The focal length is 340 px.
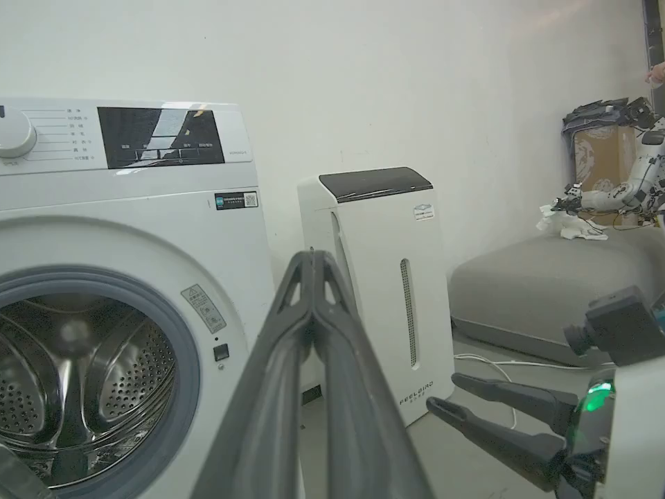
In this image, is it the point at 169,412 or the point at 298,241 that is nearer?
the point at 169,412

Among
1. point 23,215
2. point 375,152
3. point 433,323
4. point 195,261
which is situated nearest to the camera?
point 23,215

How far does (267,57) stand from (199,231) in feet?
2.72

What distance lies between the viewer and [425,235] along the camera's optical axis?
0.97m

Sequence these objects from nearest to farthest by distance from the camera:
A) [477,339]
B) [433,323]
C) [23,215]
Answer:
[23,215], [433,323], [477,339]

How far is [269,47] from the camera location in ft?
3.45

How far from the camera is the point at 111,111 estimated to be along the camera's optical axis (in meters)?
0.41

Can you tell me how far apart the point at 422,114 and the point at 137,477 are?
1470 mm

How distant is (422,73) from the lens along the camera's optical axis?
140.6 cm

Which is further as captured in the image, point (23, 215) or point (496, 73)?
point (496, 73)

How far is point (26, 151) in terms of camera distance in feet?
1.17

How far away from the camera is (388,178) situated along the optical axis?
94.5cm

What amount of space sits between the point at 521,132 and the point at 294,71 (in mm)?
1314

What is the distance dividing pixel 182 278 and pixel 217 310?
0.233 feet

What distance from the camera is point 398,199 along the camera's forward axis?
0.91 m

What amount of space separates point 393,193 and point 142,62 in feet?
2.50

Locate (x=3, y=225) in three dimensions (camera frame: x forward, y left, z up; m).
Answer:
(0.354, 0.374, 0.027)

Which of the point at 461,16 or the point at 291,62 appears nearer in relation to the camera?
the point at 291,62

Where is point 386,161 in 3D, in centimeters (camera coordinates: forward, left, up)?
(133.7, -20.9, 34.5)

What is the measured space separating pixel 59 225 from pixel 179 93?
672 millimetres

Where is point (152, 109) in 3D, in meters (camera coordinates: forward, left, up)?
(0.441, 0.246, 0.191)

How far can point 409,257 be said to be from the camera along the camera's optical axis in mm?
938

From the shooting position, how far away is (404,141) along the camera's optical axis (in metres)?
1.39
